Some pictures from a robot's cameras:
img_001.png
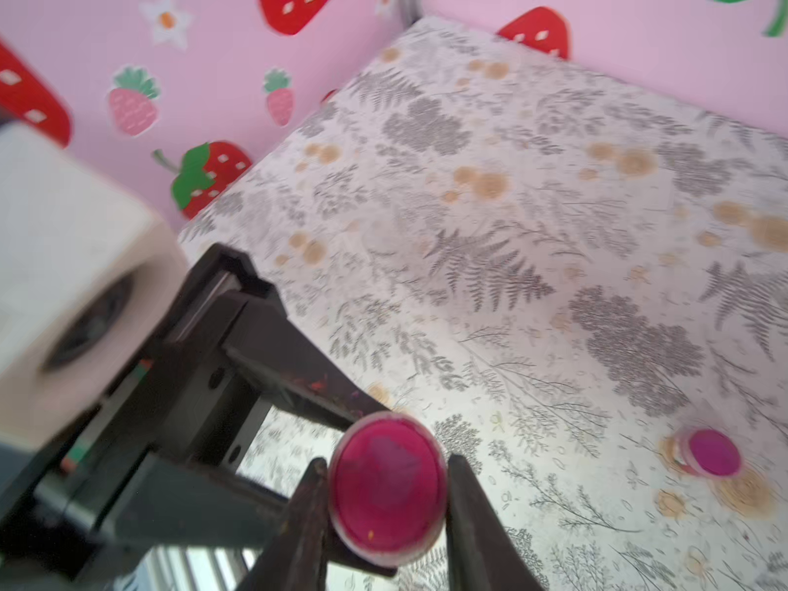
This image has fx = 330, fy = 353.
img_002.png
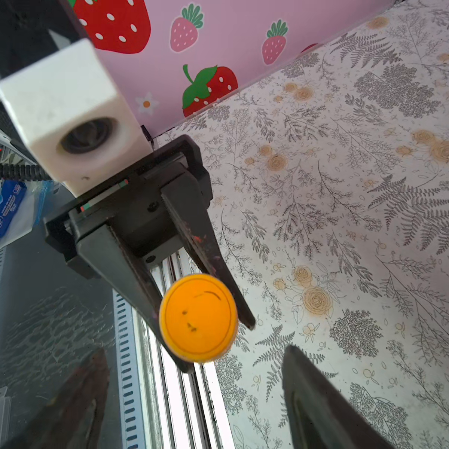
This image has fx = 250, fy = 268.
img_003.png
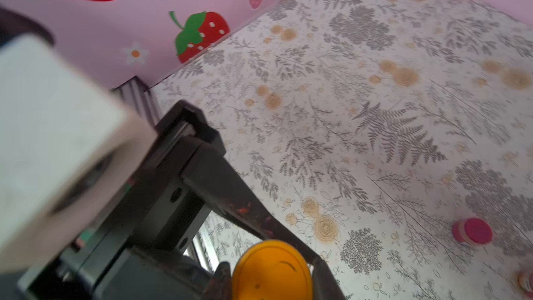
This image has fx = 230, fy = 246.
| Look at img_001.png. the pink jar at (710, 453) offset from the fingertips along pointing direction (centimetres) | 11.7 |
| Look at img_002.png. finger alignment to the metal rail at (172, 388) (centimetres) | left 3.5 / down 31.7 |
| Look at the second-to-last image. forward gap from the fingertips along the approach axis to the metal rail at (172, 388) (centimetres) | 18.5 |
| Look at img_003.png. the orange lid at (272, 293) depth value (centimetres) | 8.3 |
